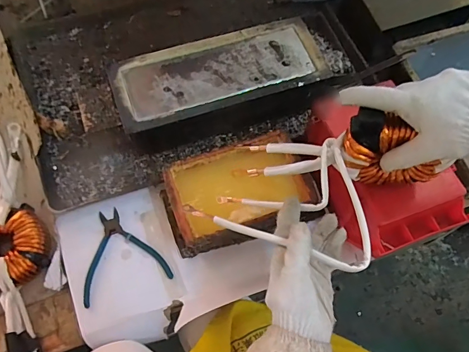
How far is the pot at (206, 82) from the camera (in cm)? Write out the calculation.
Edges: (115, 102), (317, 45)
Real span across the line of sight ≈ 35.6 cm
Apparent span = √((317 − 115)² + (102 − 45)²) = 210 px
Focal length ≈ 380 px
Depth = focal length × real span / apparent span = 380 × 35.6 / 210 = 64.4 cm
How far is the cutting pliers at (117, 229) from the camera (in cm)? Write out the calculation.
Edges: (114, 207), (85, 308)
Real span across the line of sight ≈ 15.9 cm
Apparent span = √((114 − 85)² + (308 − 207)²) = 105 px
Depth = focal length × real span / apparent span = 380 × 15.9 / 105 = 57.5 cm
